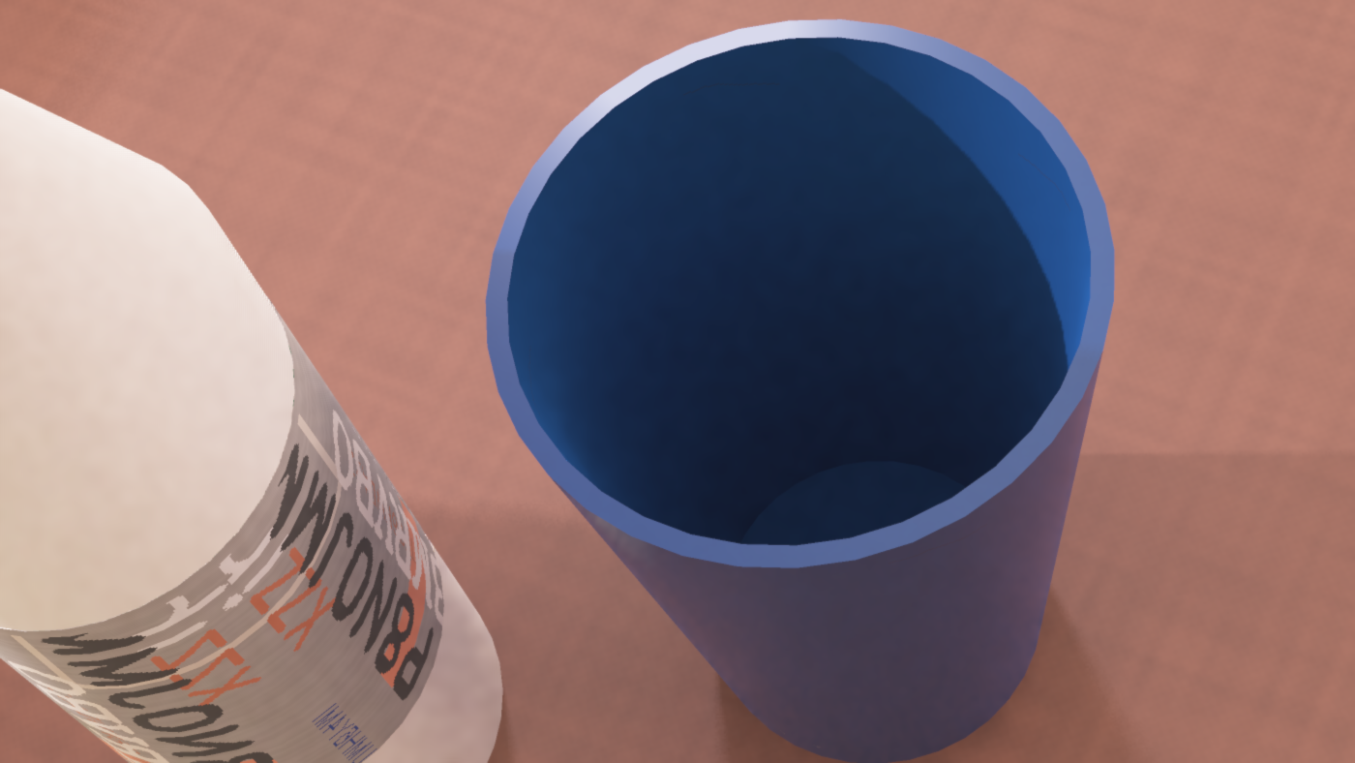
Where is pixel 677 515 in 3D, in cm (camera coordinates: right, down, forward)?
(0.0, 2.2, 36.5)

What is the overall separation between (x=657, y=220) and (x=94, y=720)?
11.0cm

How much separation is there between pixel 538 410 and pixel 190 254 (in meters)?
0.05

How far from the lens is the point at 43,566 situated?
0.878 feet

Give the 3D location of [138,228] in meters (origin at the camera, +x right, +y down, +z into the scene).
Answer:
(-0.064, -0.018, 0.262)

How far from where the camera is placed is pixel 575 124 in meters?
0.31

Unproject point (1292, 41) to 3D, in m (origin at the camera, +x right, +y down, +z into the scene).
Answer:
(0.119, -0.066, 0.429)

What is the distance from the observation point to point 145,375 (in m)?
0.26

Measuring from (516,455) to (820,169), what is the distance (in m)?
0.11

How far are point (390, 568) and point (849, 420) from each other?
94 mm

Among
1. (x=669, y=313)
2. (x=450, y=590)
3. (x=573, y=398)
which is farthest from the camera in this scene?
(x=450, y=590)

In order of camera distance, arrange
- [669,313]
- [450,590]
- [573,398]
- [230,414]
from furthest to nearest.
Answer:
[450,590], [669,313], [573,398], [230,414]

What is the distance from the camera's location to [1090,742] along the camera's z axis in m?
0.37

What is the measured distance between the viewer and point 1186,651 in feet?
1.23

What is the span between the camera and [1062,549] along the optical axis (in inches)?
15.28

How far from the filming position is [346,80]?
465mm

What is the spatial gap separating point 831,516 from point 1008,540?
0.10 meters

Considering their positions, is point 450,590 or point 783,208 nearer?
point 783,208

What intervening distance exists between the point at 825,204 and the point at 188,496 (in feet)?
0.37

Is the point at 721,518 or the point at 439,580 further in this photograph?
the point at 721,518

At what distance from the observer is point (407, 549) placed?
341 mm

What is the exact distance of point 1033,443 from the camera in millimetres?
273
